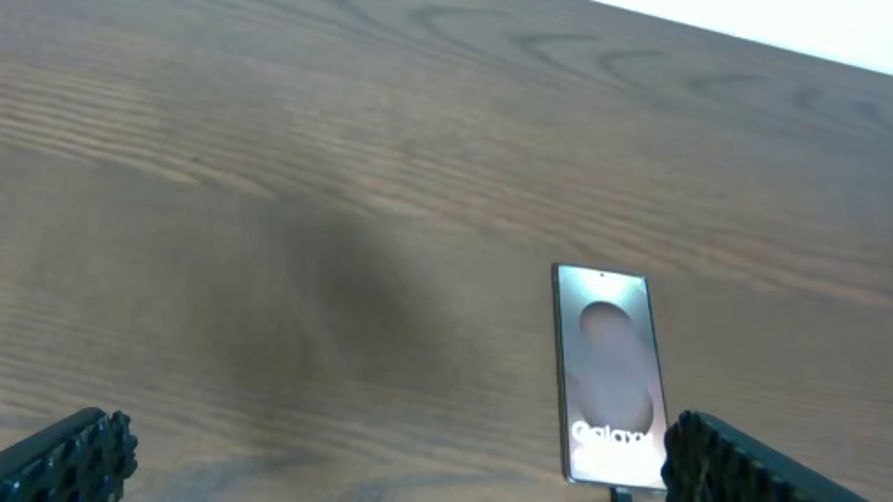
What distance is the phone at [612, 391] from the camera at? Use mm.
Close to 403 millimeters.

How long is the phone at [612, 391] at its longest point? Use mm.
It's about 158 millimeters long.

